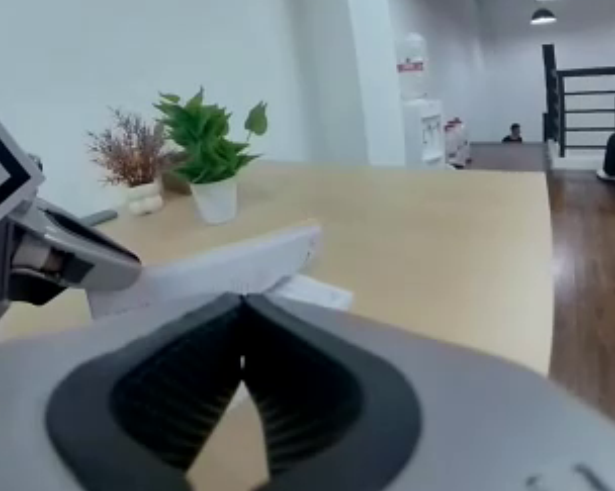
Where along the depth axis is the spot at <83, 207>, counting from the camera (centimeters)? 75.9
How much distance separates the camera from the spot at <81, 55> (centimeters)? 60.5
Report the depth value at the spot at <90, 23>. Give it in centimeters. 58.2
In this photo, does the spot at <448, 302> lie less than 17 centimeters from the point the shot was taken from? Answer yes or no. no
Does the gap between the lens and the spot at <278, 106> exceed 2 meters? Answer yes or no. no
